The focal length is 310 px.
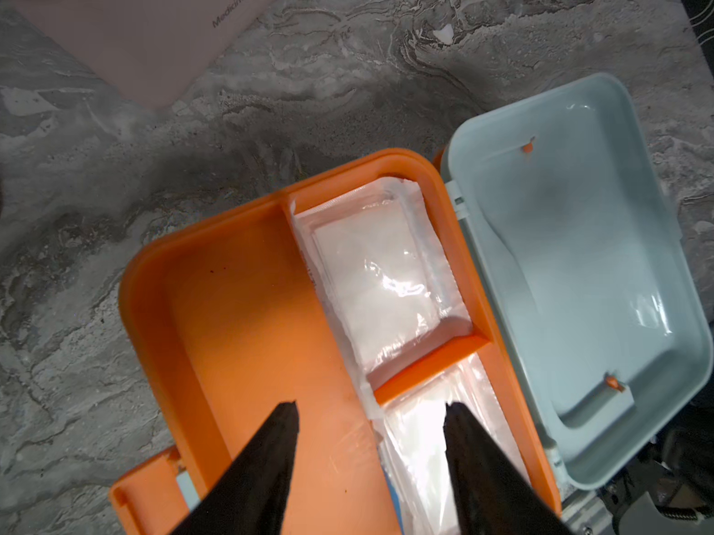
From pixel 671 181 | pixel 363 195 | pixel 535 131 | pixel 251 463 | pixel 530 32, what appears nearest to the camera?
pixel 251 463

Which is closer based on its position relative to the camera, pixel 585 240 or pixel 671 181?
pixel 585 240

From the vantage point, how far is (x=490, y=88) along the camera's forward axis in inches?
11.41

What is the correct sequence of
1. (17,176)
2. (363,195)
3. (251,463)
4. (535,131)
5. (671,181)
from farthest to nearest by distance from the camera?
1. (671,181)
2. (17,176)
3. (535,131)
4. (363,195)
5. (251,463)

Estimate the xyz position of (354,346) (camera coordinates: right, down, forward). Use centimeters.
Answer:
(-0.1, 3.9, 16.4)

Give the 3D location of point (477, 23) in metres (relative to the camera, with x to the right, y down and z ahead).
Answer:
(0.121, -0.229, 0.288)

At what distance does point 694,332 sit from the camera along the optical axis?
7.84 inches

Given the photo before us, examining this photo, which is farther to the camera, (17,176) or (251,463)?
(17,176)

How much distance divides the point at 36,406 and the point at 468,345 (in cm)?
31.8

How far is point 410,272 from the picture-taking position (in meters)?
0.168

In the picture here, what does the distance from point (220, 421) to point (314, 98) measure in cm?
24.1

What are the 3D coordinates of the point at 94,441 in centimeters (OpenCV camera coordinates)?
(-20.1, 12.5, 25.4)

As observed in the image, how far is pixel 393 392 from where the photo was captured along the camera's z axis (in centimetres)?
16.2

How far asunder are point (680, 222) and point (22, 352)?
0.634m

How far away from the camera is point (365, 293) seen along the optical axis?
16.4 cm

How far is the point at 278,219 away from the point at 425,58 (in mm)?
227

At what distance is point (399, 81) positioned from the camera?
279mm

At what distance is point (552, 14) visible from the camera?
29.9 centimetres

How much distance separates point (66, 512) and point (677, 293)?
468 mm

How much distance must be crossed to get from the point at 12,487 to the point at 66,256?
0.534ft

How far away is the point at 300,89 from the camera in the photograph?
0.268m

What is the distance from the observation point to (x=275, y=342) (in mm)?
170

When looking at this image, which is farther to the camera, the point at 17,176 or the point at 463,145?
the point at 17,176
